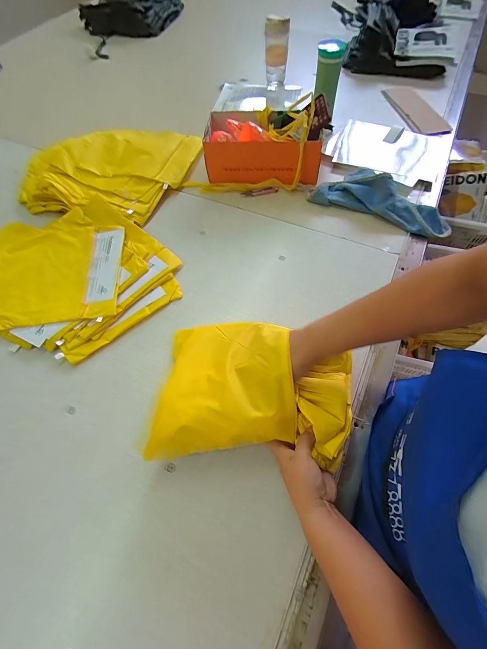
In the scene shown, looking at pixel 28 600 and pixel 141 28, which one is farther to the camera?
pixel 141 28

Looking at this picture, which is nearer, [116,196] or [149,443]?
[149,443]

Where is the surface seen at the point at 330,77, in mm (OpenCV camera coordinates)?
(270, -764, 877)

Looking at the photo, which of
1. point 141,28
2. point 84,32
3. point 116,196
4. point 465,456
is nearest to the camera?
point 465,456

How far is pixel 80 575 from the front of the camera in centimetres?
41.4

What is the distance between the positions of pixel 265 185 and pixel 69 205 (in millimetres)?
525

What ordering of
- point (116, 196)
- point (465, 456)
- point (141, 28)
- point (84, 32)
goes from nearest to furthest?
point (465, 456)
point (116, 196)
point (141, 28)
point (84, 32)

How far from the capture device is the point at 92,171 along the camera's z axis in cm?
84.0

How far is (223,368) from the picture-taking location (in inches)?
17.60

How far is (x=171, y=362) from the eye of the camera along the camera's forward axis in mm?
559

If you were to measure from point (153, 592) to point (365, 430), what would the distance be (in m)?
0.39

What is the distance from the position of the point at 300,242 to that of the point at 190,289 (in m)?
0.29

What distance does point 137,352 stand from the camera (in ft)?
1.89

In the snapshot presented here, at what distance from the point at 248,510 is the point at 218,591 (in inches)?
4.08

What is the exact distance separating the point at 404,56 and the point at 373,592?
175.5 centimetres

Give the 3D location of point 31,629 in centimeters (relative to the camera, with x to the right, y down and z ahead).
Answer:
(-28.8, 41.7, 39.0)

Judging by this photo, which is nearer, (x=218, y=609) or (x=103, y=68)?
(x=218, y=609)

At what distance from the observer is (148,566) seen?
409 millimetres

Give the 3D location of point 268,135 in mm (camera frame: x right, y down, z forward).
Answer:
(63, -470, 709)

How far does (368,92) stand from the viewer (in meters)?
1.13

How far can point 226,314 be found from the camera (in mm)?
607

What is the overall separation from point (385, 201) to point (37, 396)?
0.89 m

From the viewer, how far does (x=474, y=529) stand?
0.16 meters
